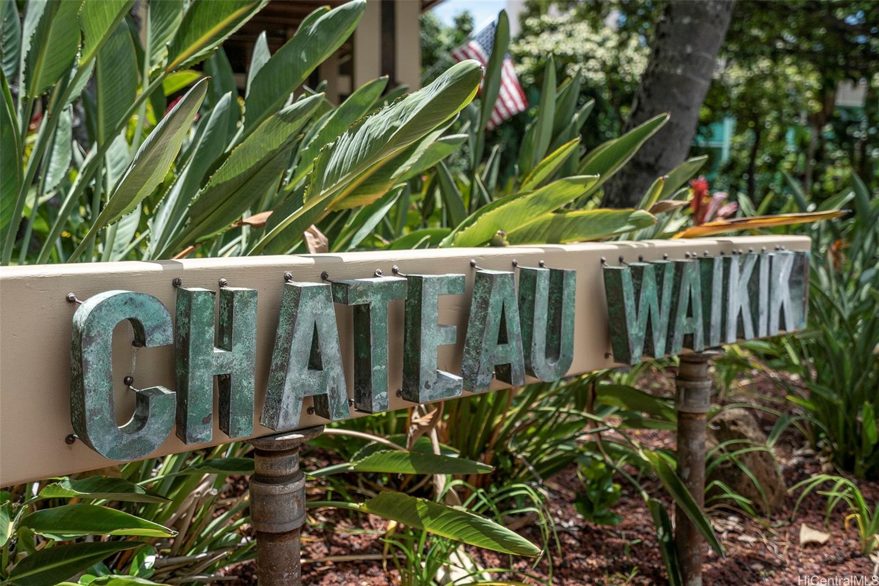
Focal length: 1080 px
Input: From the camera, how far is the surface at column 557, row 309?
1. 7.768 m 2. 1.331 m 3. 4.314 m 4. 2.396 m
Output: 4
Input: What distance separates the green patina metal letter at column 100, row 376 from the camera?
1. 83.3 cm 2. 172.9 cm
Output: 2
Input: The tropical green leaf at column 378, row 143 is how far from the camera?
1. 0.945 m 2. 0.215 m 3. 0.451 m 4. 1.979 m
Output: 4
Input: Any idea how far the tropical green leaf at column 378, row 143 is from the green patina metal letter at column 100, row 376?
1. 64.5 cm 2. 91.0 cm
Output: 1
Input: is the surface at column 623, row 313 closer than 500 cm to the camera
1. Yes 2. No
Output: 1
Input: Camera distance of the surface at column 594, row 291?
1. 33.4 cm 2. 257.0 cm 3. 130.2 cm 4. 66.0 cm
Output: 2
